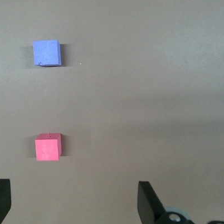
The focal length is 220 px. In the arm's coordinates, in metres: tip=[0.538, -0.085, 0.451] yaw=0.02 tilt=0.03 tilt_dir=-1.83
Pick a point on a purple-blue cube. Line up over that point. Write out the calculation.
Purple-blue cube: at (47, 53)
Going straight down, the gripper lands at: (85, 114)
Gap right in the image ≈ -0.092 m
Gap up in the image ≈ 0.163 m
Image right, in the arm's axes = (cos(yaw), sin(yaw)) = (cos(0.02), sin(0.02)) = (1.000, 0.020)
Image up, in the arm's axes = (-sin(yaw), cos(yaw)) = (-0.020, 1.000)
Move = gap right × image right + gap up × image up = -0.092 × (1.000, 0.020) + 0.163 × (-0.020, 1.000) = (-0.095, 0.161) m
Target = tip + move = (0.538, -0.085) + (-0.095, 0.161) = (0.443, 0.076) m
Length of the move = √((-0.095)² + 0.161²) = 0.187 m
Lined up to begin with (within 0.02 m)? 0.187 ≥ 0.02, so no
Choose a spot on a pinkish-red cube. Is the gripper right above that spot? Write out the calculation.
Pinkish-red cube: at (48, 147)
Going straight down, the gripper lands at: (85, 114)
Gap right in the image ≈ -0.102 m
Gap up in the image ≈ -0.079 m
Image right, in the arm's axes = (cos(yaw), sin(yaw)) = (cos(0.02), sin(0.02)) = (1.000, 0.020)
Image up, in the arm's axes = (-sin(yaw), cos(yaw)) = (-0.020, 1.000)
Move = gap right × image right + gap up × image up = -0.102 × (1.000, 0.020) + (-0.079) × (-0.020, 1.000) = (-0.100, -0.081) m
Target = tip + move = (0.538, -0.085) + (-0.100, -0.081) = (0.438, -0.166) m
Length of the move = √((-0.100)² + (-0.081)²) = 0.129 m
Lined up (within 0.02 m)? 0.129 ≥ 0.02, so no
